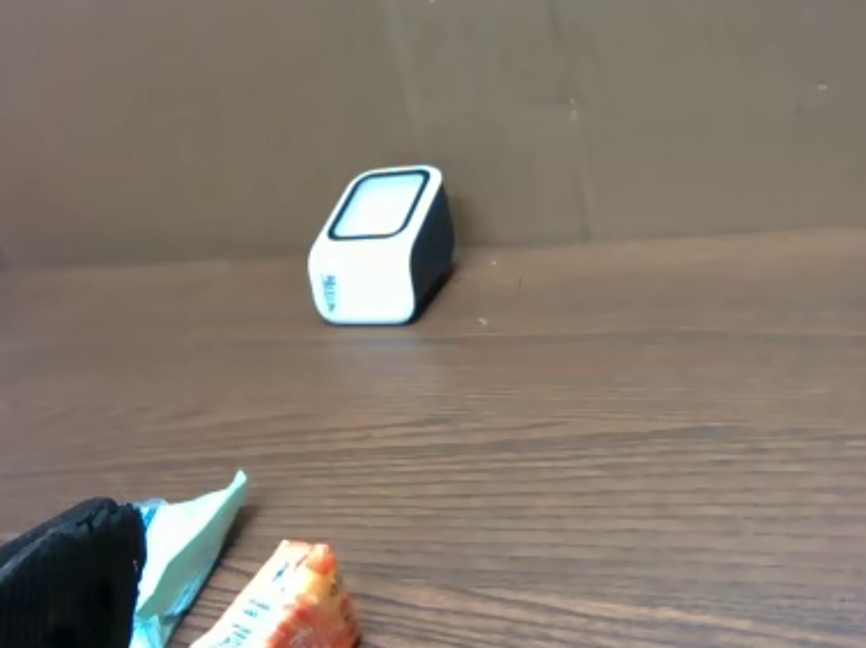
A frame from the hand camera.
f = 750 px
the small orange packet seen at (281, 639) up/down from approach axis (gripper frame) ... 16 cm down.
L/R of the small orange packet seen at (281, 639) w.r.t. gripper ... Left.
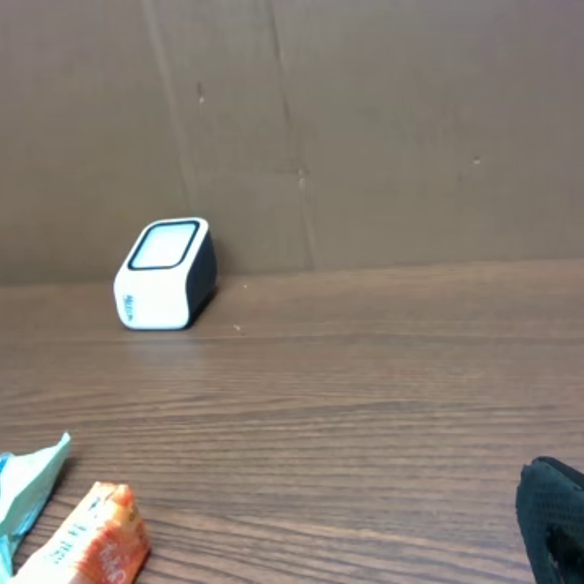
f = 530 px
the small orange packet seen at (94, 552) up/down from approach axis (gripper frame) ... 16 cm down.
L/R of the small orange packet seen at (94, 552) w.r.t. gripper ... Left.
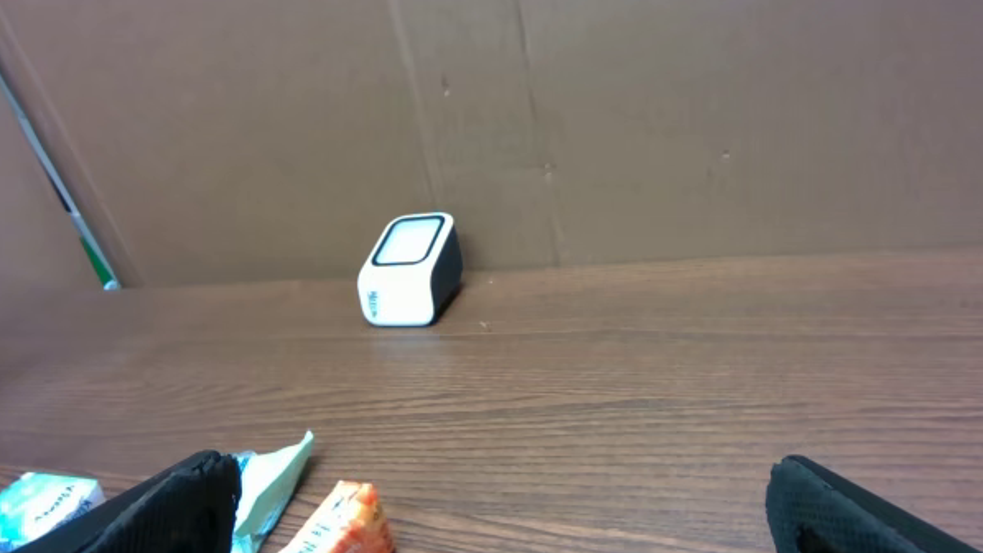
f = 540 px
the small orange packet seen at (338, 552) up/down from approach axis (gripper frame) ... 16 cm down.
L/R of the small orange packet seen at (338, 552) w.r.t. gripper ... Left.
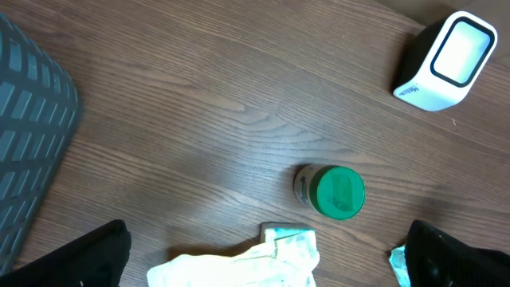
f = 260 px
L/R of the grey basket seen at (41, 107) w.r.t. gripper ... Left.
